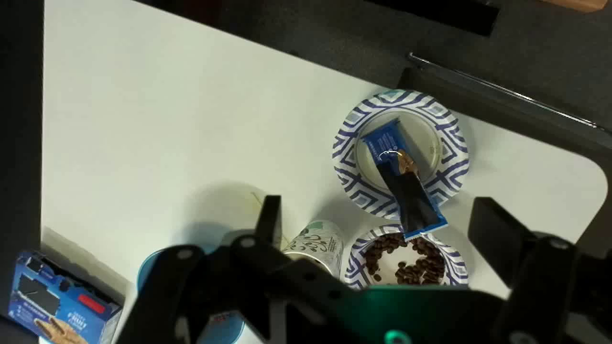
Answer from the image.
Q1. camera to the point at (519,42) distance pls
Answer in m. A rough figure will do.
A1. I'd say 1.05 meters.

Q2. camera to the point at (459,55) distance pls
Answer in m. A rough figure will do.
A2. I'd say 1.10 meters.

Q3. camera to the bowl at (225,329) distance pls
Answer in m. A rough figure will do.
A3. I'd say 0.54 meters.

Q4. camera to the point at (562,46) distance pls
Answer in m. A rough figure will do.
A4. I'd say 1.02 meters.

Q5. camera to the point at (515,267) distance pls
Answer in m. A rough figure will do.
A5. I'd say 0.13 meters.

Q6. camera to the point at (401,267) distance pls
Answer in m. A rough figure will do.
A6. I'd say 0.47 meters.

